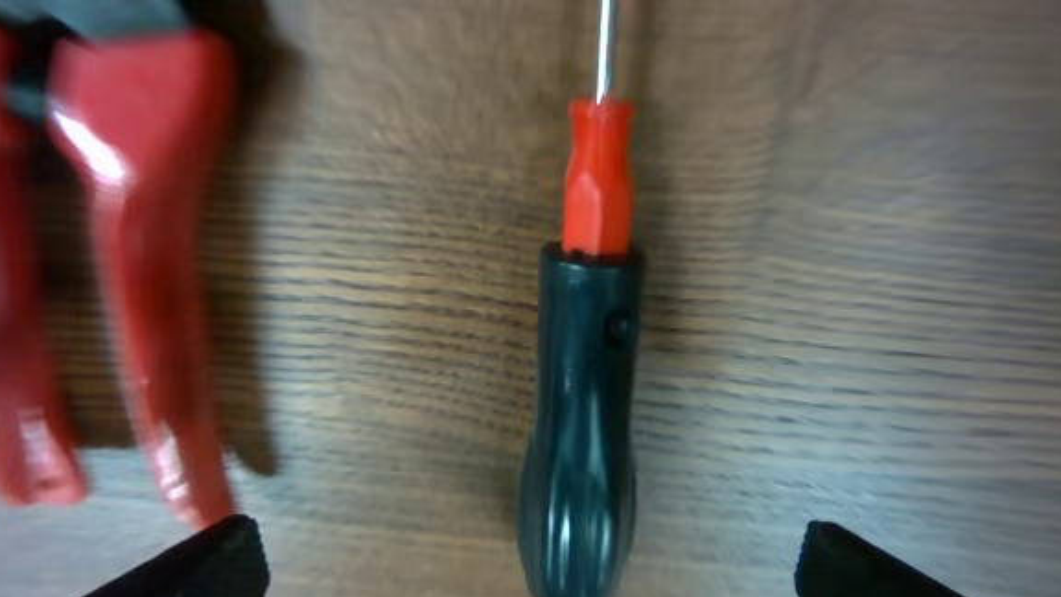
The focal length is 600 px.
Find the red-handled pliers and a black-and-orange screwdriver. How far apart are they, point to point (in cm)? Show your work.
Red-handled pliers: at (139, 98), depth ≈ 8.9 cm
Black-and-orange screwdriver: at (577, 505), depth ≈ 10.7 cm
Difference in the image plane ≈ 9.4 cm
Depth difference = 10.7 - 8.9 = 1.8 cm
Straight-line distance = √(difference in the image plane² + depth difference²) = √(9.4² + 1.8²) = 9.6 cm
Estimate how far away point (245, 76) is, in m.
0.102
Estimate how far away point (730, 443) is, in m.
0.125
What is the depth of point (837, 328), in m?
0.114
